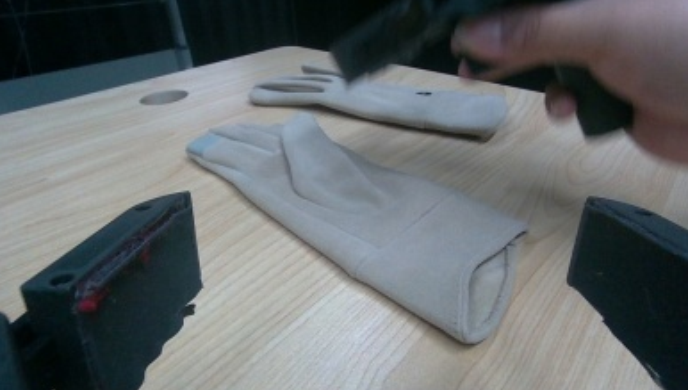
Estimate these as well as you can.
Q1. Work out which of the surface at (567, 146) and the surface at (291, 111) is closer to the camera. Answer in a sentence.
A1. The surface at (567, 146) is nearer.

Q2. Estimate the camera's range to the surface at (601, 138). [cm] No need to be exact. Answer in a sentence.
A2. The depth is 19 cm.

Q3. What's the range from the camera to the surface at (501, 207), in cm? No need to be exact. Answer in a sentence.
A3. The surface at (501, 207) sits about 23 cm away.

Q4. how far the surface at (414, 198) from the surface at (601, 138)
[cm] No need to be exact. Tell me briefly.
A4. approx 10 cm

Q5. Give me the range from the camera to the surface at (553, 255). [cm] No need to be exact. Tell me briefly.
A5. About 19 cm.

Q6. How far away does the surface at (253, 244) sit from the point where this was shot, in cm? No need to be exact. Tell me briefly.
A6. Roughly 21 cm.

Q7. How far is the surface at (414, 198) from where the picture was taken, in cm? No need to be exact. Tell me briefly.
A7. Around 24 cm.

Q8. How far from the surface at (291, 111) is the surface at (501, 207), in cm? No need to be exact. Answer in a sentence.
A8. My estimate is 22 cm.

